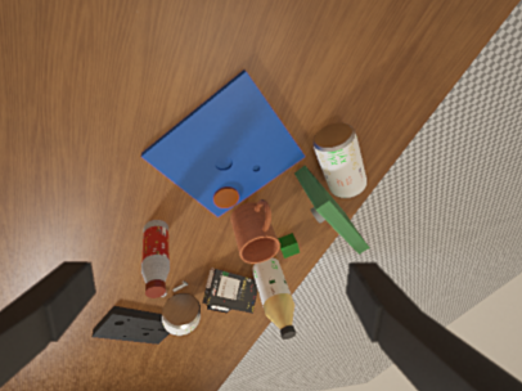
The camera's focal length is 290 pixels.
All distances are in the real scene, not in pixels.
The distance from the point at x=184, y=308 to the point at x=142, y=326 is 0.13 m.
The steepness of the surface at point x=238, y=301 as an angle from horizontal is 50°.
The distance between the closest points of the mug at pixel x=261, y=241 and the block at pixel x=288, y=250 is 0.07 m.
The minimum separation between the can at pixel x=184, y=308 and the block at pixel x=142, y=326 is 0.05 m.
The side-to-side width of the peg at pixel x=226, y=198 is 0.05 m.
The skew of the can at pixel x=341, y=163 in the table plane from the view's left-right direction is 66°.
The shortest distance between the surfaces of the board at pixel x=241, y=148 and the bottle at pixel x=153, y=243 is 0.08 m.
